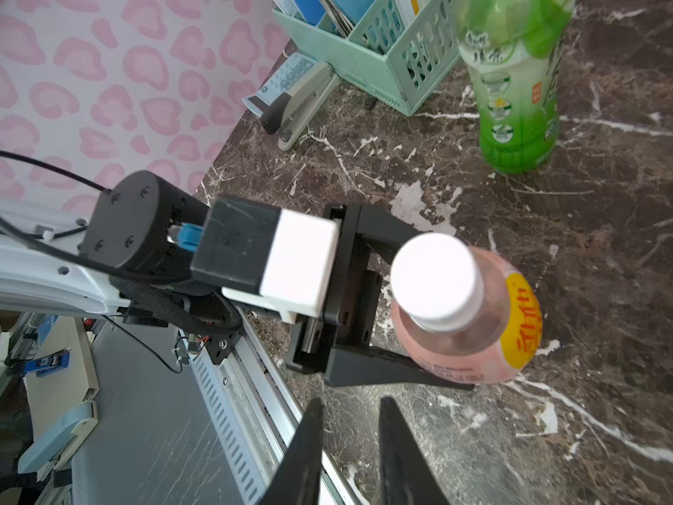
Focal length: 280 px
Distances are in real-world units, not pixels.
Now find how far pixel (302, 485) is from pixel (442, 119).
388 millimeters

Now find how far pixel (671, 305) is from pixel (573, 54).
251 millimeters

Now find how far pixel (656, 76) is from pixel (255, 257).
386 millimeters

Work out how far pixel (324, 477) is from the camera's viewpoint.
315 millimeters

So how far away from us is pixel (671, 305) in this picture?
201 millimeters

Estimate depth: pixel (255, 257).
91 millimeters

